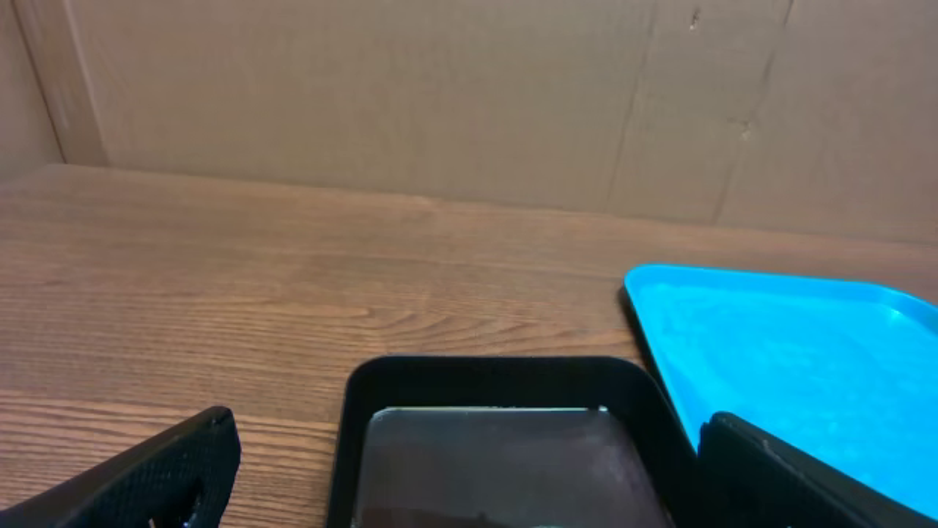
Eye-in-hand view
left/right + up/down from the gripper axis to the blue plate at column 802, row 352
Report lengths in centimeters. right: 27.8 centimeters; down: 16.8 centimeters
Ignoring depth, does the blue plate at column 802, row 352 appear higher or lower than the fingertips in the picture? higher
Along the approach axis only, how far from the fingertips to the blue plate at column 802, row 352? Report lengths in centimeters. 25.3 centimeters
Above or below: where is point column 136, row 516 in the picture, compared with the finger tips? below
